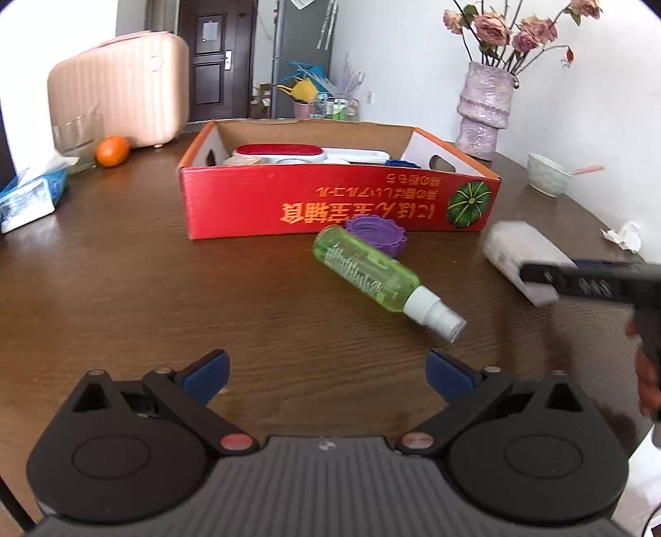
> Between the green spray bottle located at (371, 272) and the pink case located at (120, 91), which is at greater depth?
Farther: the pink case
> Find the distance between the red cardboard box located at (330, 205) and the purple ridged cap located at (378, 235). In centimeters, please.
Roughly 5.2 cm in a straight line.
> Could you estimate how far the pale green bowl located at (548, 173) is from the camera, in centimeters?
The depth is 50.2 cm.
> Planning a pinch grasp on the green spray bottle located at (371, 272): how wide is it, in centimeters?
Around 3.3 cm, I'd say.
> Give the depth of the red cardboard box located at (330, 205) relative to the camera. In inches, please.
Close to 10.8 in.
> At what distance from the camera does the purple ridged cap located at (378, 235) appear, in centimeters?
Looks like 26.2 cm.
